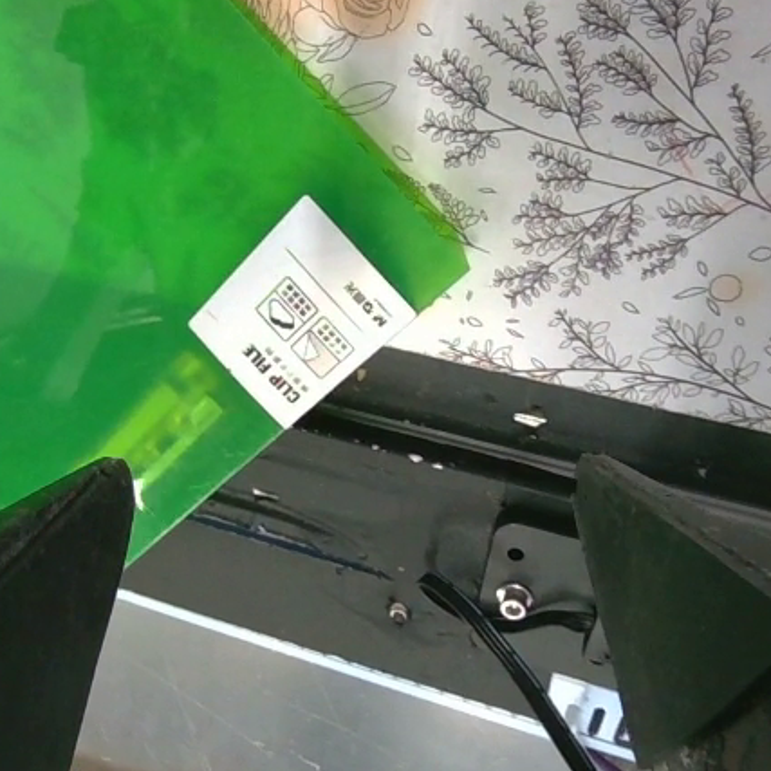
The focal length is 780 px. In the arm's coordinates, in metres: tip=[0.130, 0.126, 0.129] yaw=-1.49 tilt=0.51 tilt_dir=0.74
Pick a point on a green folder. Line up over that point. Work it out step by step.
Green folder: at (37, 130)
Spot straight below the gripper: (478, 266)
Error right in the image ≈ -0.164 m
Error up in the image ≈ 0.035 m
Image right, in the arm's axes = (cos(yaw), sin(yaw)) = (cos(-1.49), sin(-1.49)) = (0.081, -0.997)
Image up, in the arm's axes = (-sin(yaw), cos(yaw)) = (0.997, 0.081)
Move = error right * image right + error up * image up = -0.164 * (0.081, -0.997) + 0.035 * (0.997, 0.081) = (0.022, 0.166) m
Goal = tip + move = (0.130, 0.126) + (0.022, 0.166) = (0.152, 0.292) m
Length of the move = sqrt(0.022^2 + 0.166^2) = 0.167 m
Already lined up (within 0.02 m)? 0.167 >= 0.02, so no
